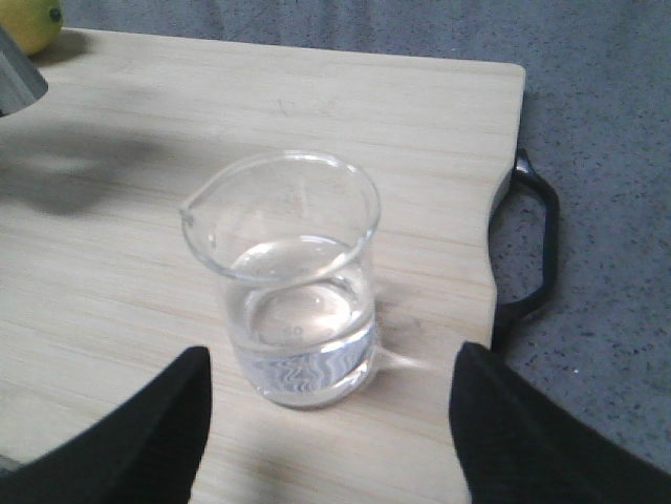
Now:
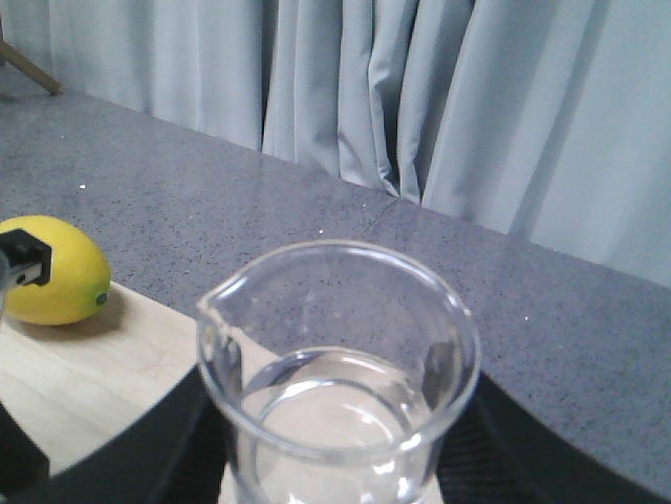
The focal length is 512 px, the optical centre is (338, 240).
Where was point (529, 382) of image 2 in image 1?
[491, 25]
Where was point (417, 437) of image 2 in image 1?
moved
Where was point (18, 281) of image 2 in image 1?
out of view
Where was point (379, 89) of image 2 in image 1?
out of view
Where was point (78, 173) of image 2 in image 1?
out of view
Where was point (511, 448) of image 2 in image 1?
on the gripper
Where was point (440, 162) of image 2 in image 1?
out of view
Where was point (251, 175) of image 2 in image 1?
out of view
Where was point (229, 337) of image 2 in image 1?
moved
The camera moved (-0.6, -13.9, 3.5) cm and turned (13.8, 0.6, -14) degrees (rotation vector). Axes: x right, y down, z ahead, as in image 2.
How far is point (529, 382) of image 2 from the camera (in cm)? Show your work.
In image 1: (491, 25)
Lens distortion: small
Without the rotation = (491, 25) rotated by (-13.8, -0.6, 14) degrees = (507, 197)
Disparity in y = 197 - 382 = -185 px
Pixels from centre = 197 - 240 = -43 px
Depth = (focal length * move down - pixels from centre * move ahead) / disparity = (512 * (-13.9) - (-43) * 3.5) / (-185) = (-7116.8 - (-150.5)) / (-185) = -6966.3 / (-185) = 37.7 cm
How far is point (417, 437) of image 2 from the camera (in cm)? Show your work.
In image 1: it moved, so can't triangulate
Depth: about 8.1 cm
